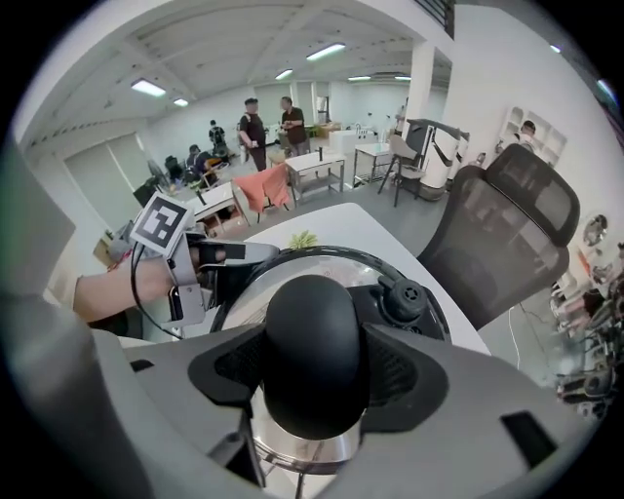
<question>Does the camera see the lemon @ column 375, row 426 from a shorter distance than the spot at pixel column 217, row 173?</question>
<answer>I'd need a view that shows the lemon, and this one doesn't.</answer>
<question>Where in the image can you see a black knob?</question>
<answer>column 312, row 351</answer>
